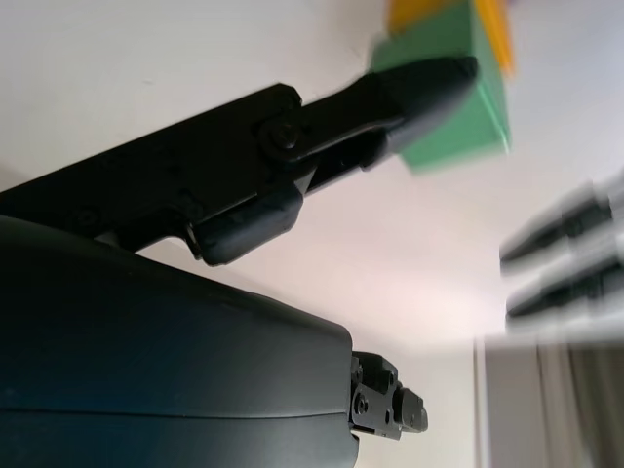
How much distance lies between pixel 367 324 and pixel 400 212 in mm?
397

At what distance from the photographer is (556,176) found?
355 millimetres

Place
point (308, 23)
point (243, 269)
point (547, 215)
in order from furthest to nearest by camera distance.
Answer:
point (243, 269), point (547, 215), point (308, 23)

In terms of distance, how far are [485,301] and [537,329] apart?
123 millimetres

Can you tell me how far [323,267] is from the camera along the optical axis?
0.62 meters

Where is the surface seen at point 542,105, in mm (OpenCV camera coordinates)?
(175, -101, 298)

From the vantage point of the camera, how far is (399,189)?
0.42 meters

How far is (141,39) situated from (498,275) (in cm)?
49.4

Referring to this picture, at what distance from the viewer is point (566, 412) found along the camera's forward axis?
4.750ft

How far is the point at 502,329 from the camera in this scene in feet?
2.18

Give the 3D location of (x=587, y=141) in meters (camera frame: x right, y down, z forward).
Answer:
(0.222, -0.077, 0.316)

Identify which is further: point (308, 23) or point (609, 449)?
point (609, 449)

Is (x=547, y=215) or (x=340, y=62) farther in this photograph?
(x=547, y=215)

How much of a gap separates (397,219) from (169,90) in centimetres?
28.7

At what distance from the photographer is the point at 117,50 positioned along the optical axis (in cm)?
34.2

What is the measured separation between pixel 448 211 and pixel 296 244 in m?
0.23

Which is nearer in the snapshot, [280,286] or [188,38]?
[188,38]

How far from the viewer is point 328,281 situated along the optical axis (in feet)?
2.15

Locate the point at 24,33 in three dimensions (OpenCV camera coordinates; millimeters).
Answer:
(-271, -185, 349)

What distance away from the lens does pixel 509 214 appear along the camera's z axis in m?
0.41

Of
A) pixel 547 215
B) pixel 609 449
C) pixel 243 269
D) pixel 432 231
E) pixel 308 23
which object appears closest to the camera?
pixel 308 23

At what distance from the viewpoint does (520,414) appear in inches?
56.45

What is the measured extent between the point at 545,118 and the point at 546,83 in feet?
0.11
